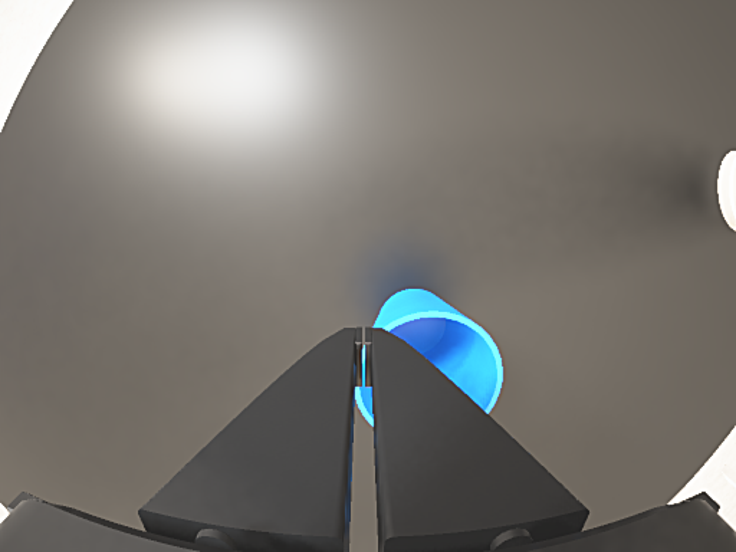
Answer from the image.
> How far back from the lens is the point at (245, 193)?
Looks like 11.4 inches.
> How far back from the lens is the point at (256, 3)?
Looks like 10.2 inches.
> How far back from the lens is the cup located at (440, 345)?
Looks like 11.6 inches.
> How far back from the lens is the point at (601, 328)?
Looks like 11.8 inches.
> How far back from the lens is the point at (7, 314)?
Looks like 12.7 inches.
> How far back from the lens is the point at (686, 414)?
Looks like 12.4 inches.
